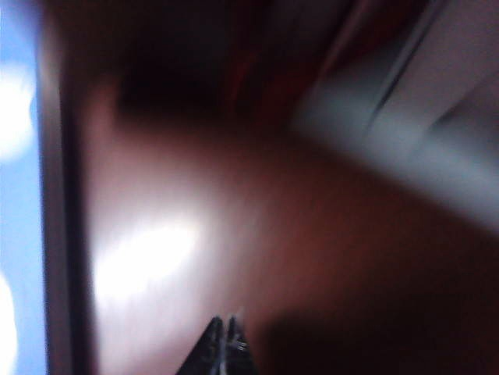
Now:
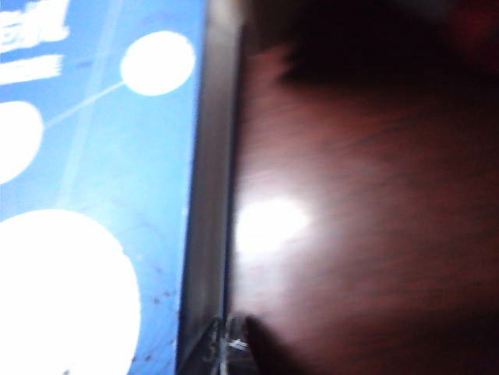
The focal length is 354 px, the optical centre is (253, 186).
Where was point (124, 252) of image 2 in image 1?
out of view
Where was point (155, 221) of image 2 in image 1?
out of view
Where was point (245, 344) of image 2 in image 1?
on the gripper
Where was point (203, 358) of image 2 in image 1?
on the gripper
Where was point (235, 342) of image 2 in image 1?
on the gripper
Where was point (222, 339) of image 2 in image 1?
on the gripper
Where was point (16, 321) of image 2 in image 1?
out of view
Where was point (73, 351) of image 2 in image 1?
out of view
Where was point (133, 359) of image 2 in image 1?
out of view
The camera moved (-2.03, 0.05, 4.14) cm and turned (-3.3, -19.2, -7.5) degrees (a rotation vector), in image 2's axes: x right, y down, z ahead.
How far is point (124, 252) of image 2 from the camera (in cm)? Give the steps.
Same point in image 1: out of view, so can't triangulate
Estimated depth ≈ 10.1 cm
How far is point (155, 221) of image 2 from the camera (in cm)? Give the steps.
Same point in image 1: out of view, so can't triangulate
Estimated depth ≈ 10.2 cm
